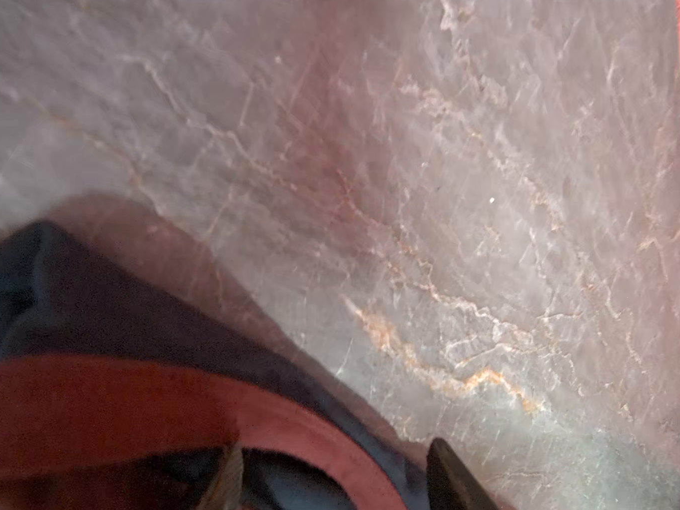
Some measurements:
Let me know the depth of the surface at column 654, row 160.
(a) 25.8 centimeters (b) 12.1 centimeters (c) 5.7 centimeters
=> a
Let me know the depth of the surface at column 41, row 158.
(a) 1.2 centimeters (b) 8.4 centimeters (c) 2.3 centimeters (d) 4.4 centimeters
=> b
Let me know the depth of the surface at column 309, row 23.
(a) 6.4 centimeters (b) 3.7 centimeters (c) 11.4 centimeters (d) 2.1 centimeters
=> c
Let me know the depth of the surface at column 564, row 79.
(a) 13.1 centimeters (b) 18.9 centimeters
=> b
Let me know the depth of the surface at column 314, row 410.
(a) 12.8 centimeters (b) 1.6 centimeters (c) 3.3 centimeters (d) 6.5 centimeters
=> a
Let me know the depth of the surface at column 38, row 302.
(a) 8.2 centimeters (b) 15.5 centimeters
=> a
